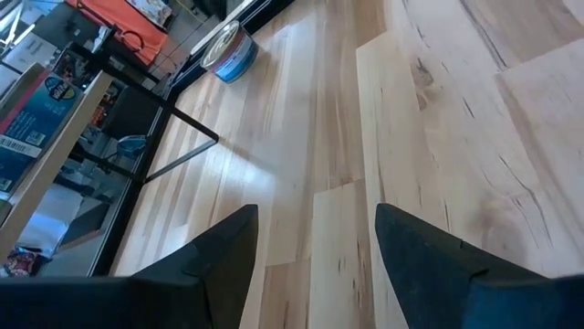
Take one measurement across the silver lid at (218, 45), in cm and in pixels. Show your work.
True size ~ 8.4 cm
Opposite edges: (203, 67), (235, 21)
Size in pixels = sqrt((235 - 203)**2 + (67 - 21)**2) = 56 px
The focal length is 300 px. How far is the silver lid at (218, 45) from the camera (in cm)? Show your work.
Depth = focal length * true size / size in pixels = 300 * 8.4 / 56 = 45.0 cm
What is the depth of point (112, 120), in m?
3.14
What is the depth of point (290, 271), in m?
0.21
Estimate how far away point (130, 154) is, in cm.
56.0
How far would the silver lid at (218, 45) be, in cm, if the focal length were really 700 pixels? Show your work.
Depth = focal length * true size / size in pixels = 700 * 8.4 / 56 = 105.0 cm
